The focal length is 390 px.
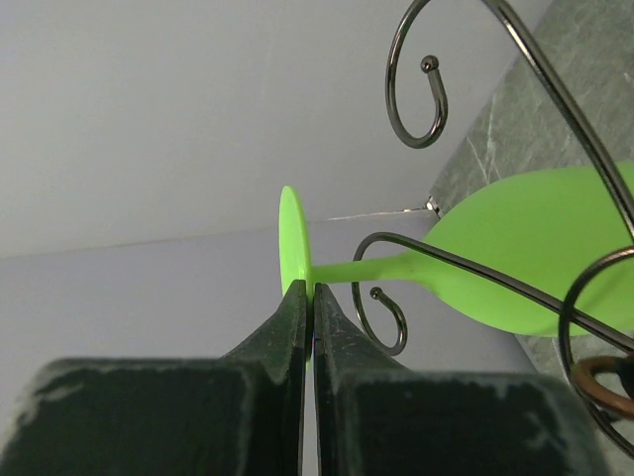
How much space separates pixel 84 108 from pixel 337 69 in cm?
24.3

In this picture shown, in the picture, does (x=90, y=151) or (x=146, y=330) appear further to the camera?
(x=146, y=330)

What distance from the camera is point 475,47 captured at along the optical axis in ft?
1.423

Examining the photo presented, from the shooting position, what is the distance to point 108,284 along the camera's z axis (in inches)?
17.75

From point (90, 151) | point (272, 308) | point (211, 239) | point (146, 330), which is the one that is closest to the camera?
point (90, 151)

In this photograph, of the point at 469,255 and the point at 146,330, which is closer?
the point at 469,255

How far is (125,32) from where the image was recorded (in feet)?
1.011

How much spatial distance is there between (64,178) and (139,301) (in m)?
0.154

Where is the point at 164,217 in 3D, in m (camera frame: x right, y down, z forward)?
(-0.186, -0.028, 0.477)

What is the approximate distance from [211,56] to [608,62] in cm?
37.8

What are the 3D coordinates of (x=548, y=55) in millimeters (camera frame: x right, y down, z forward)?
(258, -206, 425)

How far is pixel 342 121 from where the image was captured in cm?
45.7

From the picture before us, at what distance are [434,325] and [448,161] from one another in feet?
0.806

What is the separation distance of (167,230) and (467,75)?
41.6 centimetres

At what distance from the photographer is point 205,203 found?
0.483 metres

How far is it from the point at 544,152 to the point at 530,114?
49 mm

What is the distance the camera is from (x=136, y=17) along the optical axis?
0.302 meters

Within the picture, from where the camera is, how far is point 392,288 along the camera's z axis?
54.7 centimetres

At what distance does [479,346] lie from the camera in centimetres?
51.9

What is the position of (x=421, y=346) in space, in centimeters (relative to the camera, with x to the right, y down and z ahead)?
(13.6, 13.7, 49.9)

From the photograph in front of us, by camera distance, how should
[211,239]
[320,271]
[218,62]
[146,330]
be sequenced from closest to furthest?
[320,271]
[218,62]
[146,330]
[211,239]

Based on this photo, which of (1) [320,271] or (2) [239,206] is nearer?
(1) [320,271]

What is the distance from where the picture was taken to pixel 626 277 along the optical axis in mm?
148
